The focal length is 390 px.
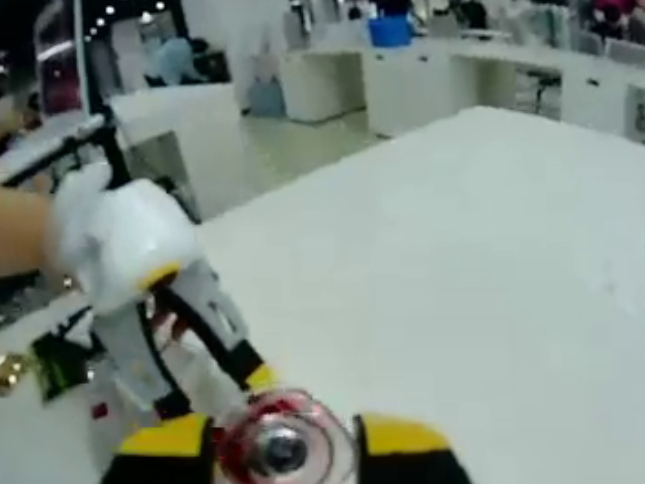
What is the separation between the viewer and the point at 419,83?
2411 millimetres

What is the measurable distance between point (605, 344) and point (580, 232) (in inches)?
7.25

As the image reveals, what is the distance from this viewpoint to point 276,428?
0.294ft

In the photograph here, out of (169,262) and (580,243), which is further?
(580,243)

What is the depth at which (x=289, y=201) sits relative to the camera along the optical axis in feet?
1.86

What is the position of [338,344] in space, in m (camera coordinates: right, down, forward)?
(0.015, 0.087, 0.321)

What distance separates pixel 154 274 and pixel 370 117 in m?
2.94

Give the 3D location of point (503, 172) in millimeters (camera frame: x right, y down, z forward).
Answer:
(292, -111, 563)

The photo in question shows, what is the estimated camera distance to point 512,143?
66.5cm

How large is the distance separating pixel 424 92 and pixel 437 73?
0.18 metres

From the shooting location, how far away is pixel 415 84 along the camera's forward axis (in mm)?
2443

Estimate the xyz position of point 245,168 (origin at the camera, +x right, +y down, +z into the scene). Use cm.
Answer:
(-43.3, -42.0, 213.7)

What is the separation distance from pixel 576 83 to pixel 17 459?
2.34m

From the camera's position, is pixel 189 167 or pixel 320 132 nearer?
pixel 189 167

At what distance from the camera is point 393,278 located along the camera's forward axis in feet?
1.26

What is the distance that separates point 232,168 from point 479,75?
6.104ft

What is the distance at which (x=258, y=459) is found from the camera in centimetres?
8.8

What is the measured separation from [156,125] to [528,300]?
1.86 meters

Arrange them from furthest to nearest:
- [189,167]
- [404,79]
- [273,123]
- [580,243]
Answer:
[273,123], [404,79], [189,167], [580,243]

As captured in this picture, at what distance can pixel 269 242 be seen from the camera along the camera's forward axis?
1.571ft

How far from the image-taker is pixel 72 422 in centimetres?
26.3

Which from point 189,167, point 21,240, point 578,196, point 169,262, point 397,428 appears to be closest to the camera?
point 397,428

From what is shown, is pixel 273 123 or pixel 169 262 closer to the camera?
pixel 169 262
